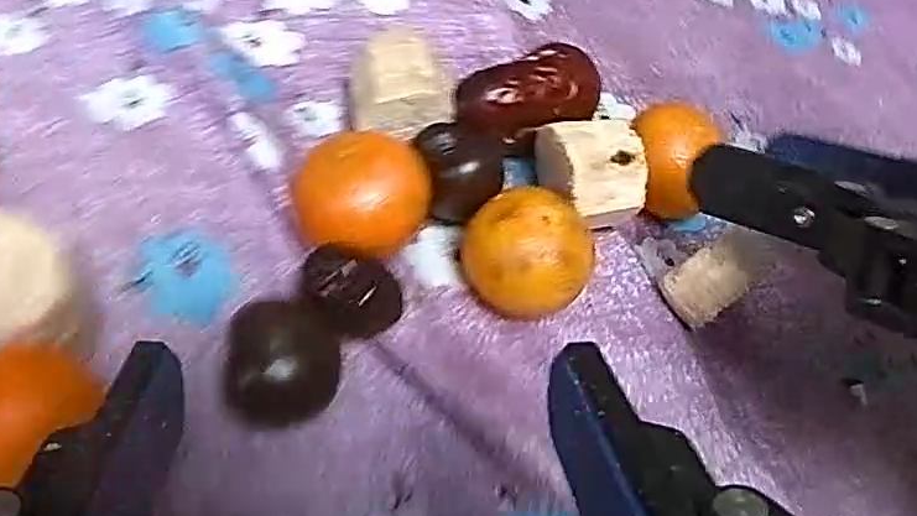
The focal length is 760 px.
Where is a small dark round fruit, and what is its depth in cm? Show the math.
Pixel: (282, 353)
Edge pixels: (279, 426), (286, 301)
Span in the image = sqrt((286 - 279)^2 + (426 - 301)^2) = 125 px
Actual span: about 2.7 cm
Depth = focal length * actual span / span in the image = 760 * 2.7 / 125 = 16.4 cm
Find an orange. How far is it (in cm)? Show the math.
Pixel: (530, 248)
Edge pixels: (491, 200), (562, 307)
Span in the image = sqrt((562 - 491)^2 + (307 - 200)^2) = 128 px
Actual span: about 3.2 cm
Depth = focal length * actual span / span in the image = 760 * 3.2 / 128 = 19.0 cm
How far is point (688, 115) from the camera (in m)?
0.217
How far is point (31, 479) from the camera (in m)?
0.079
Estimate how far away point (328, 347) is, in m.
0.158
